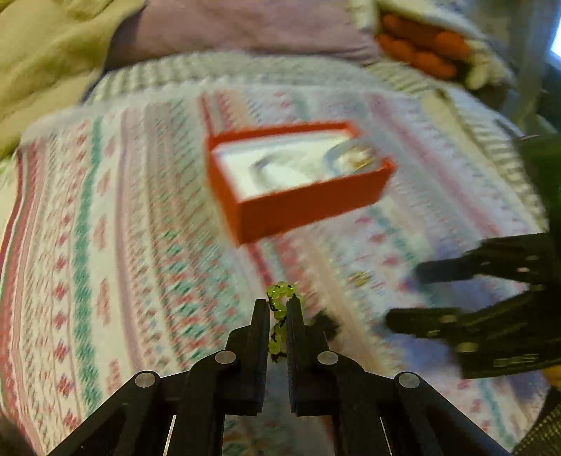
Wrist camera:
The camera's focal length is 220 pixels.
Prompt: What's the depth of the orange soft toy at (420, 48) in this frame?
[A] 61 cm
[B] 113 cm
Response: [A] 61 cm

Prompt: distance from camera to the spot at (126, 183)?
[A] 38 cm
[B] 24 cm
[C] 15 cm
Response: [B] 24 cm

Prompt: The spot at (397, 289) and the orange soft toy at (420, 48): distance?
[A] 187 cm
[B] 91 cm
Response: [B] 91 cm

Prompt: what is distance of the spot at (174, 239) to the camera
[A] 13 cm
[B] 21 cm
Response: [B] 21 cm

